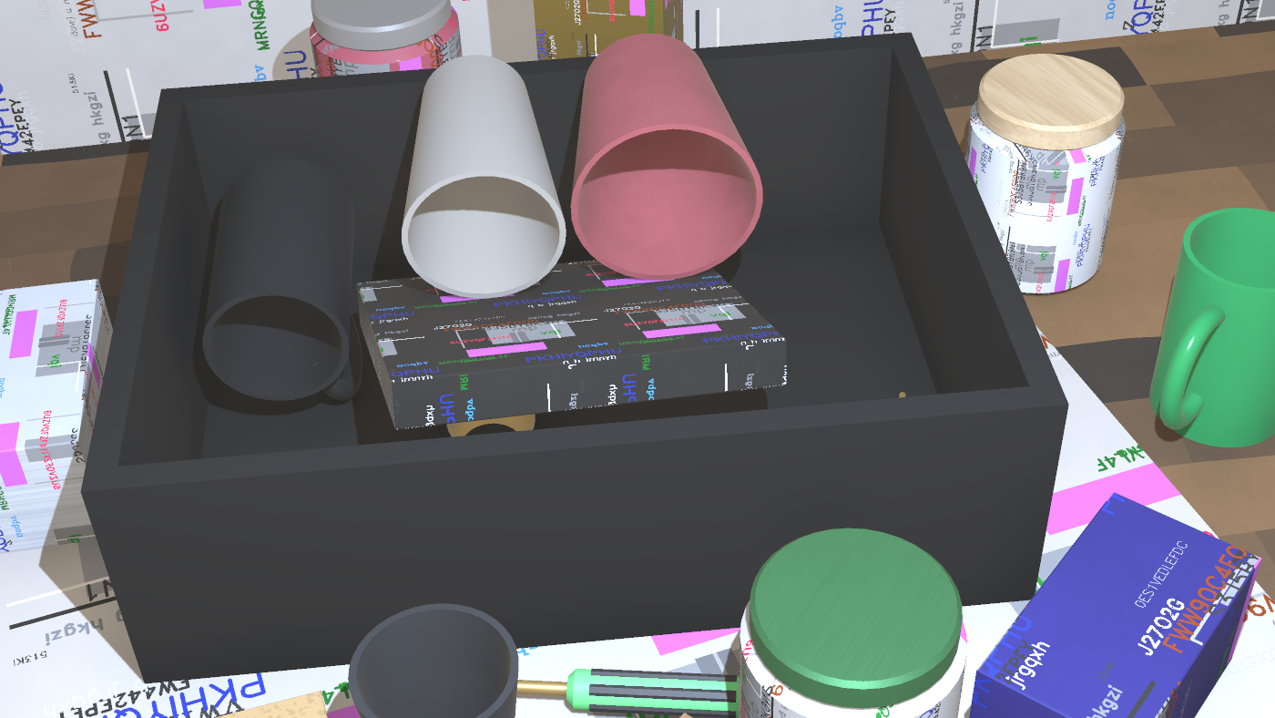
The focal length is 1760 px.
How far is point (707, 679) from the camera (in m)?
0.75
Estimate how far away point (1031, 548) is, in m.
0.78
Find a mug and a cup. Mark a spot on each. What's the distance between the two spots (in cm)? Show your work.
Mug: pixel (1220, 333), depth ≈ 82.8 cm
Cup: pixel (659, 176), depth ≈ 90.7 cm
Difference across the image ≈ 27.6 cm
Depth difference = 90.7 − 82.8 = 7.9 cm
Straight-line distance = √(difference across the image² + depth difference²) = √(27.6² + 7.9²) = 28.7 cm
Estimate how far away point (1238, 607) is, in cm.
72.5
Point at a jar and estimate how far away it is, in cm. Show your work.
Location: (851, 631)
Opposite edges: (741, 623), (963, 623)
Span in the image = 963 − 741 = 222 px
Physical span ≈ 8.3 cm
Distance = focal length × physical span ÷ span in the image = 1760 × 8.3 ÷ 222 = 65.8 cm
